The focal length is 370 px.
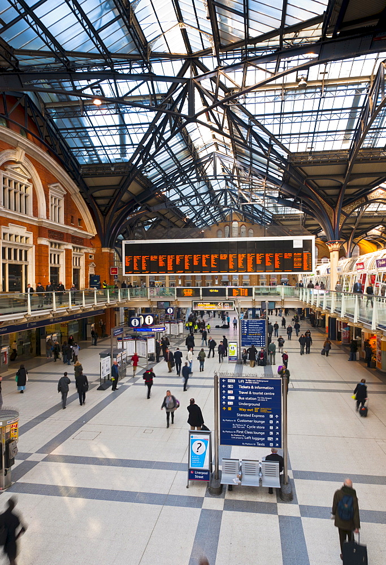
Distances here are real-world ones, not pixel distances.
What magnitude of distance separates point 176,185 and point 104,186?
7.71 metres

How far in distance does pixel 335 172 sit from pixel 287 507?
24432 millimetres

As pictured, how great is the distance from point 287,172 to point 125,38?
14.2 meters

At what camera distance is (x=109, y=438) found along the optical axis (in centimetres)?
1076

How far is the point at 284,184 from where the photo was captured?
3148 centimetres

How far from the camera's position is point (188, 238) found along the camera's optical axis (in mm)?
27031

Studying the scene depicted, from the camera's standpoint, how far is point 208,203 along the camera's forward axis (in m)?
47.5

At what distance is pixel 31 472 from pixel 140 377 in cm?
949

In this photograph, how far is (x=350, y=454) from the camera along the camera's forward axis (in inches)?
378

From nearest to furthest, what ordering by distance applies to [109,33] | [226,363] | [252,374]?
[252,374] < [109,33] < [226,363]

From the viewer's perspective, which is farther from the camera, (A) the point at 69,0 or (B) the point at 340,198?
(B) the point at 340,198

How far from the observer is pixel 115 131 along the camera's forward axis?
25.5m

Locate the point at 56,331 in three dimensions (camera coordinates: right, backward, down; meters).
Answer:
(-9.52, -26.00, 3.40)

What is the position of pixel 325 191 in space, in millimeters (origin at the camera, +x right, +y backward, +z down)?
(10565, -29828, -7247)

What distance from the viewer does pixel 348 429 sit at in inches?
443

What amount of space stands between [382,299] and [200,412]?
21.5ft

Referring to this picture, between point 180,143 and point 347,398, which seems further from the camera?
point 180,143

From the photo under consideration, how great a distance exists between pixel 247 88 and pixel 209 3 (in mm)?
3437

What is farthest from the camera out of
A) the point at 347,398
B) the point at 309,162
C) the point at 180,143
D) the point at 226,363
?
the point at 180,143

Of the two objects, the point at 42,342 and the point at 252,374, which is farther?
the point at 42,342

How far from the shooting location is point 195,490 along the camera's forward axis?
809 cm

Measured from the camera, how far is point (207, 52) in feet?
60.6

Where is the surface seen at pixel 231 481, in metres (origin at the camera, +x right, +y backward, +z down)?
(0.81, -7.88, 4.20)
